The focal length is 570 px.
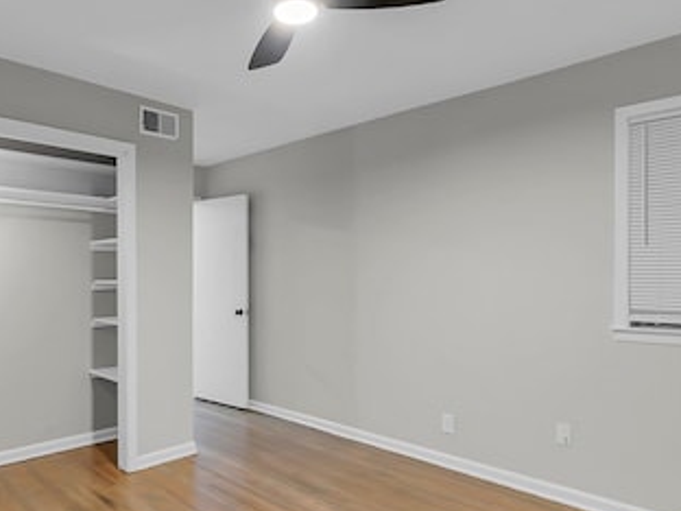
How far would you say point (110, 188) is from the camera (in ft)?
14.9

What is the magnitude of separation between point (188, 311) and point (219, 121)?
60.8 inches

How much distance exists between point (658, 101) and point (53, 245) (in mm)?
3973

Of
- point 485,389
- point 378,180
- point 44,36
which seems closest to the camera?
point 44,36

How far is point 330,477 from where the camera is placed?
3659 millimetres

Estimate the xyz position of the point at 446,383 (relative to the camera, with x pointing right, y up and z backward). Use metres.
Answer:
(0.73, -0.91, -3.97)

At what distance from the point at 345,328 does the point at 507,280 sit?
149 cm

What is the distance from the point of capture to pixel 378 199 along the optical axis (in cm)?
448

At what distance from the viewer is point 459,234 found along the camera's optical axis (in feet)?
13.0

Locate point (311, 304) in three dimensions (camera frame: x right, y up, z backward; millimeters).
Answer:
(-275, -446, -4969)

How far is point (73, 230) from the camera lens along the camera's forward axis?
4206mm

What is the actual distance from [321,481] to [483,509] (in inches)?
40.0

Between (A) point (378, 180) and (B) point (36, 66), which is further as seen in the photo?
(A) point (378, 180)

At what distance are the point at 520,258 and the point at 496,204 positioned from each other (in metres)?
0.40

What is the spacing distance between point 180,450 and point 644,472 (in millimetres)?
2936

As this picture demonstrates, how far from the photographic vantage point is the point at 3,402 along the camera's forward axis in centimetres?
376

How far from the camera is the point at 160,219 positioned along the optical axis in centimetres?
390

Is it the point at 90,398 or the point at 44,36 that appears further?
the point at 90,398

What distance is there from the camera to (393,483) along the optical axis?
3572 mm

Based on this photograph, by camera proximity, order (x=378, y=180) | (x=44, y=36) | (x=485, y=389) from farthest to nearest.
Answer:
(x=378, y=180) → (x=485, y=389) → (x=44, y=36)

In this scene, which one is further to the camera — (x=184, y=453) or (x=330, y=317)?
(x=330, y=317)

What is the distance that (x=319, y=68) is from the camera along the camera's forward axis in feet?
11.5

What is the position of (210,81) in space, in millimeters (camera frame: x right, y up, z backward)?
(-838, 1091, -3654)
